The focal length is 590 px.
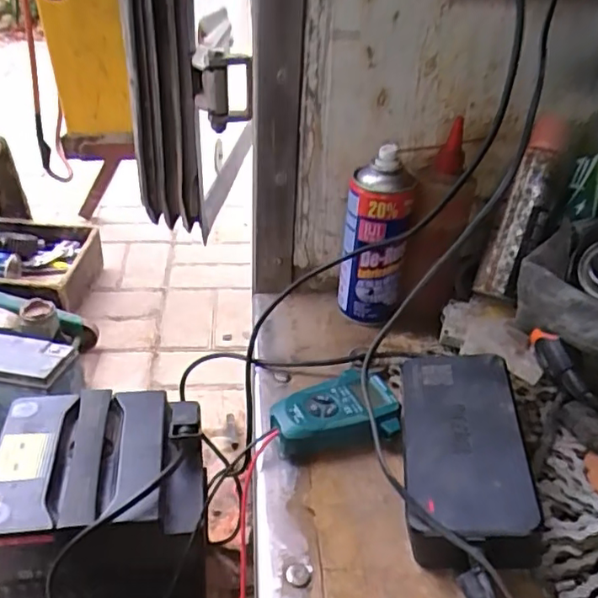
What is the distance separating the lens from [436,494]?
15.76 inches

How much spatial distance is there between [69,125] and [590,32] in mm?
824

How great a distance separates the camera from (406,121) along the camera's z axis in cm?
58.5

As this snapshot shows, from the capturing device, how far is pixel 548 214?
555mm

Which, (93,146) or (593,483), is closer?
(593,483)

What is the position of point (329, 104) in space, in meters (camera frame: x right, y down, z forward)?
(0.030, -0.188, 0.566)

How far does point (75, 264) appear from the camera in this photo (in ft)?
3.85

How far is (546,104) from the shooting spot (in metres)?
0.58

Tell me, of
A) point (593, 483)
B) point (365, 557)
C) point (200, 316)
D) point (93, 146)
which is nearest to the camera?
point (365, 557)

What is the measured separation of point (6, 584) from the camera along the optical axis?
1.635ft

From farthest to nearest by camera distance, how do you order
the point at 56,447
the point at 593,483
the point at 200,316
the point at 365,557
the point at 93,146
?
the point at 200,316 → the point at 93,146 → the point at 56,447 → the point at 593,483 → the point at 365,557

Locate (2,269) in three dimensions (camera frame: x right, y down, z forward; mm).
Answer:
(-547, -55, 1084)

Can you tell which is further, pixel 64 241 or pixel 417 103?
pixel 64 241

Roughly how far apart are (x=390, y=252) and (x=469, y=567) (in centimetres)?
29.9

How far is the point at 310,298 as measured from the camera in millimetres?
669

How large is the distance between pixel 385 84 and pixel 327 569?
0.43 meters

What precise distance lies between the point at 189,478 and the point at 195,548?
6.0 centimetres

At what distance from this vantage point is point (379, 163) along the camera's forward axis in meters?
0.55

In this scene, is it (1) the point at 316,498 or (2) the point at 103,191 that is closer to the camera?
(1) the point at 316,498

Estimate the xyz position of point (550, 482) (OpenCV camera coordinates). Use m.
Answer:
(0.195, 0.142, 0.455)

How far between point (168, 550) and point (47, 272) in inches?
32.06

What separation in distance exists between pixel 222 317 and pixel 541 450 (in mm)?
772

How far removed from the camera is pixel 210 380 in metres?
0.99
